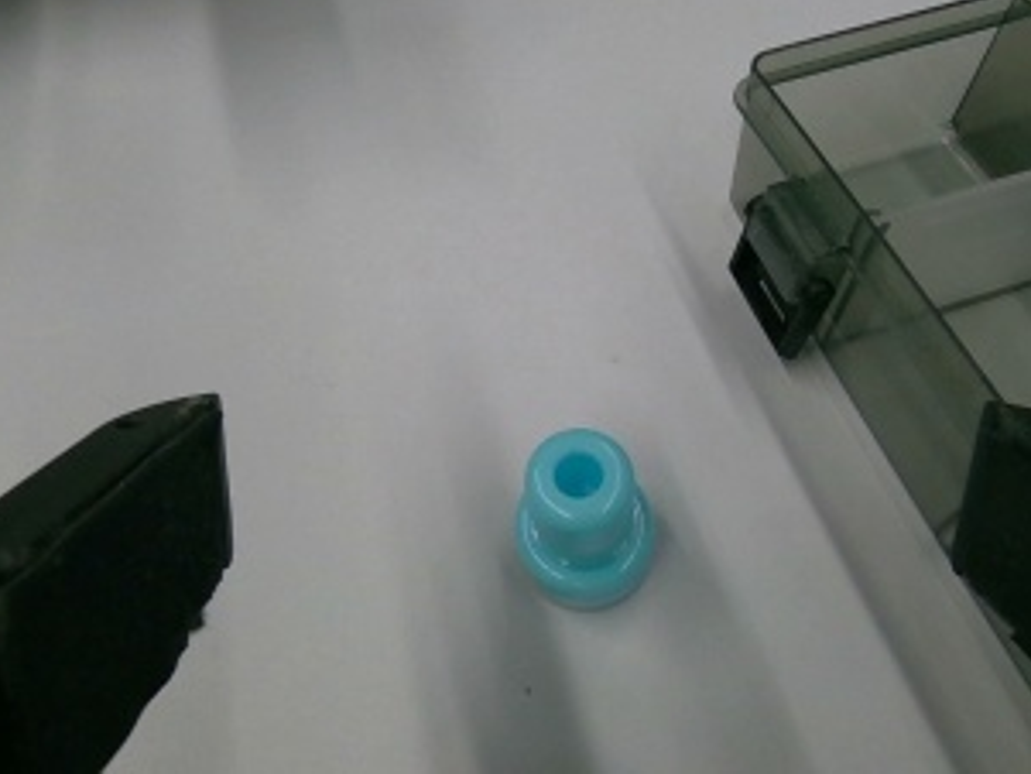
Prompt: How wide does the hand have to open to take the small blue spool? No need to be exact.
Response: about 25 millimetres

Prompt: How far is the small blue spool from where the picture was taken? No need to be exact.
Response: about 116 millimetres

